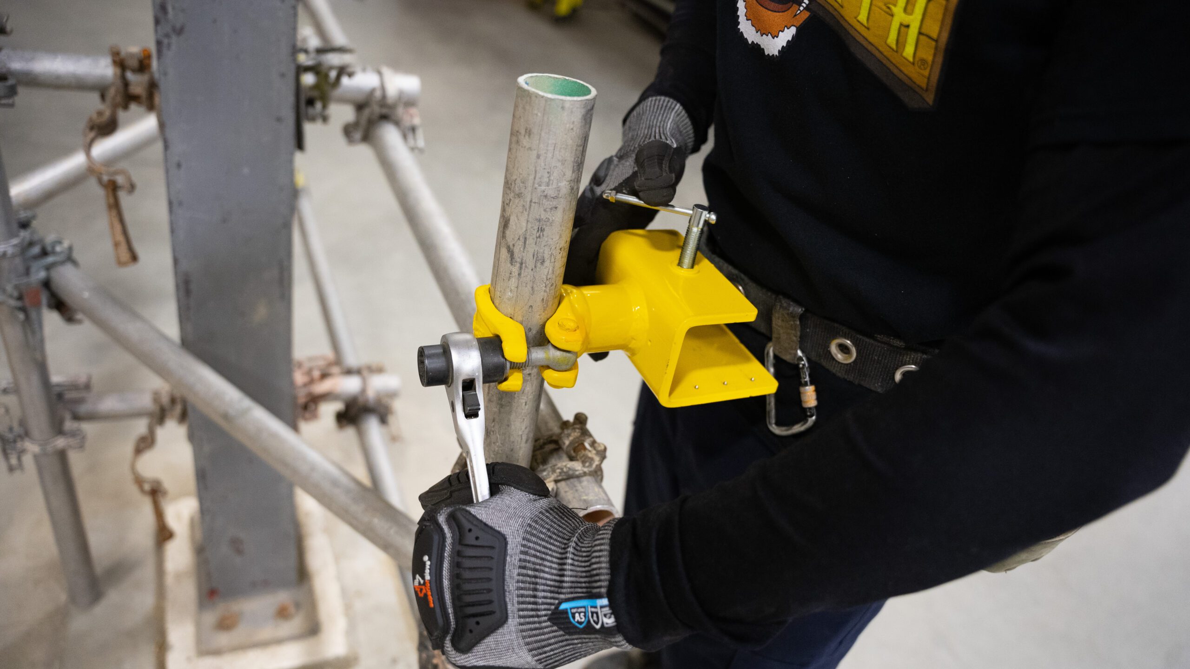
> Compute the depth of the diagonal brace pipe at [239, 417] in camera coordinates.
around 1.049 m
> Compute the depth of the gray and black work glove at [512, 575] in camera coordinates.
around 0.632 m
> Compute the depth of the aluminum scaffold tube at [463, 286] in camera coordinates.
around 0.941 m
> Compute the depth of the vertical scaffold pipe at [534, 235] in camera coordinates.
around 0.632 m
